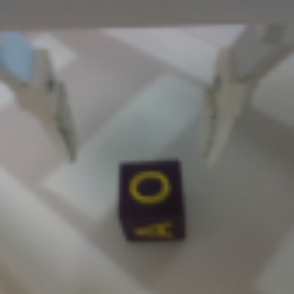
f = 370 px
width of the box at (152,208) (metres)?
about 0.030 metres
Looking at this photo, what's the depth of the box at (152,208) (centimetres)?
about 17.1 centimetres
